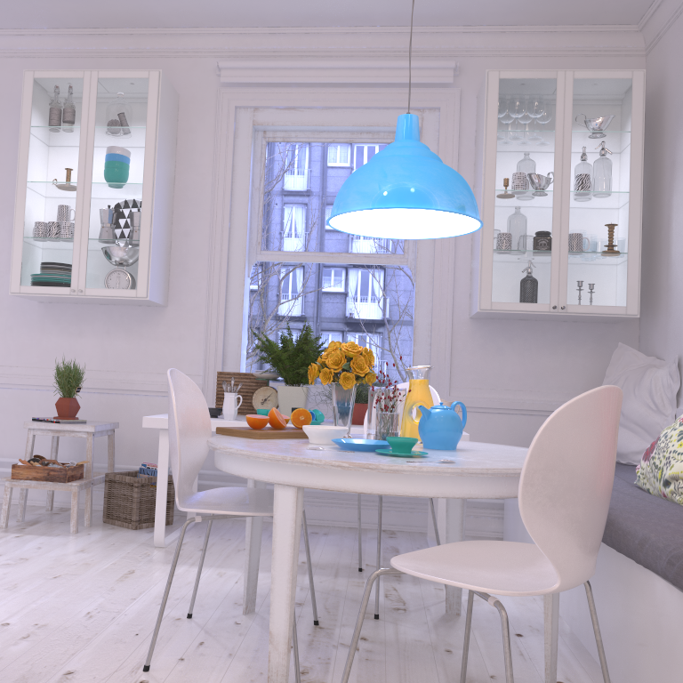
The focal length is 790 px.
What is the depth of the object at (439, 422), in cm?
250.7
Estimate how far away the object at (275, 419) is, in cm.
274.8
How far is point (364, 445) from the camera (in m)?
2.322
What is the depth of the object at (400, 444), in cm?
219.4
